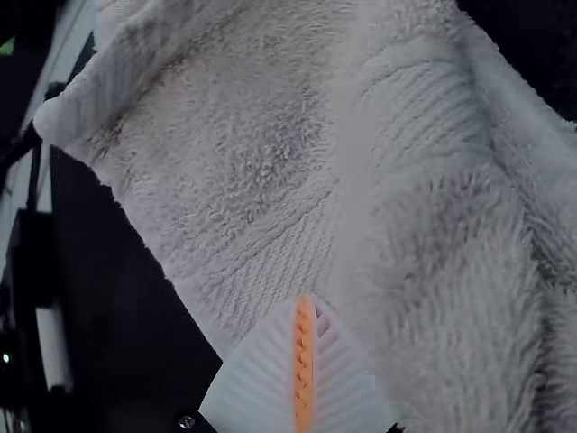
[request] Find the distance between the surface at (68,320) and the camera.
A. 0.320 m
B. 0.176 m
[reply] A. 0.320 m
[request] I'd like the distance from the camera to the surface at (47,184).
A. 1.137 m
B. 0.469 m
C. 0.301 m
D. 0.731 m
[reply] B. 0.469 m
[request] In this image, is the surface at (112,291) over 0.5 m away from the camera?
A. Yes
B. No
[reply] B. No
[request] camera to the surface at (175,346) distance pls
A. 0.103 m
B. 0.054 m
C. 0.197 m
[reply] C. 0.197 m
